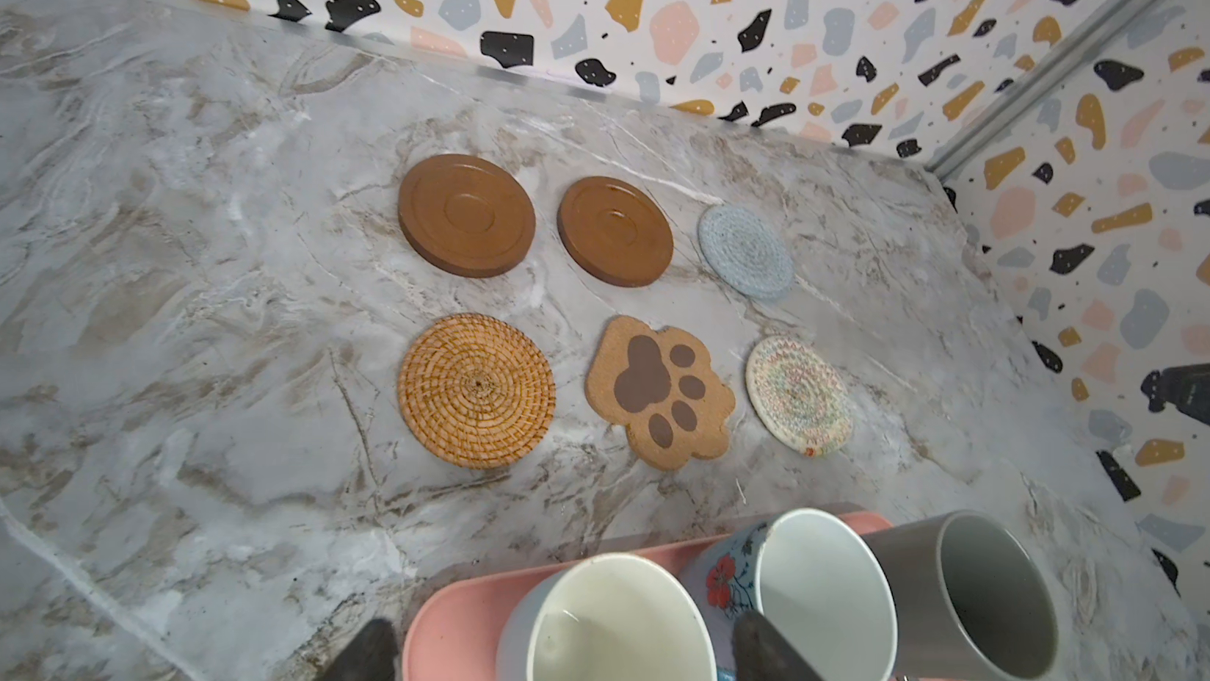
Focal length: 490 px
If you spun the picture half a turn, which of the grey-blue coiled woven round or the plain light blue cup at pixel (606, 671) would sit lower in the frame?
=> the grey-blue coiled woven round
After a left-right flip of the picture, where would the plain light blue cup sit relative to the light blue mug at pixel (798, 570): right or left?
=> right
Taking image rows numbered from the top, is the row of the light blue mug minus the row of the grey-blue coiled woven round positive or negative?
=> positive
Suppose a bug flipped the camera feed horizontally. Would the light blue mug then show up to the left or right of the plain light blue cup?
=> left
